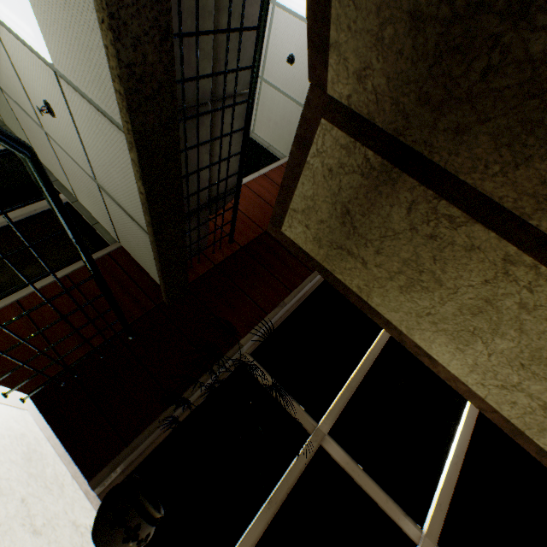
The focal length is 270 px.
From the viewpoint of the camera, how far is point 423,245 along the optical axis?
272 centimetres

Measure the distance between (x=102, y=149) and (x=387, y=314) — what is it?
3487mm

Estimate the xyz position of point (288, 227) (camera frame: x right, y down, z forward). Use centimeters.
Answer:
(21, -65, 390)

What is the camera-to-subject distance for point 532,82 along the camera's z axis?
1363 mm

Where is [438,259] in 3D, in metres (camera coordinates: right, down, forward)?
(1.63, -0.14, 2.69)

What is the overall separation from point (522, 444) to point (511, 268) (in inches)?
96.7

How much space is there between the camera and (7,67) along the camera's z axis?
8.64 ft

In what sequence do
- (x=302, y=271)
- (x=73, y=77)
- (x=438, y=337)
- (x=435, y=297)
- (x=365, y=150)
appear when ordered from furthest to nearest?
(x=302, y=271) → (x=438, y=337) → (x=435, y=297) → (x=365, y=150) → (x=73, y=77)

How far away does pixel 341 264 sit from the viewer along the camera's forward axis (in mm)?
3605

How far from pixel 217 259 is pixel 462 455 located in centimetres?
382

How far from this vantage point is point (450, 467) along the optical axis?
3.09 meters

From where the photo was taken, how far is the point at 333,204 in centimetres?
316

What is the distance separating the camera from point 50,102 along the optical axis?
7.75ft

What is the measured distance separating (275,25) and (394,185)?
3553mm

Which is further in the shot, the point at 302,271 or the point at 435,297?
the point at 302,271

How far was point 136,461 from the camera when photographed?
8.38ft

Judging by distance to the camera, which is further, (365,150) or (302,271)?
(302,271)

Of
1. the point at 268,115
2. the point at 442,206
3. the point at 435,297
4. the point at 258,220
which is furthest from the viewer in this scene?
the point at 268,115

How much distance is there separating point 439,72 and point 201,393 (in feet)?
11.0

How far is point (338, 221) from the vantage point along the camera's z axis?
3.25 meters

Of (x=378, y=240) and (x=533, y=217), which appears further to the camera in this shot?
(x=378, y=240)

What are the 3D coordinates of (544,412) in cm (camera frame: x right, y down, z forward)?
(281, 144, 284)

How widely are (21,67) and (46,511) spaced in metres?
3.35
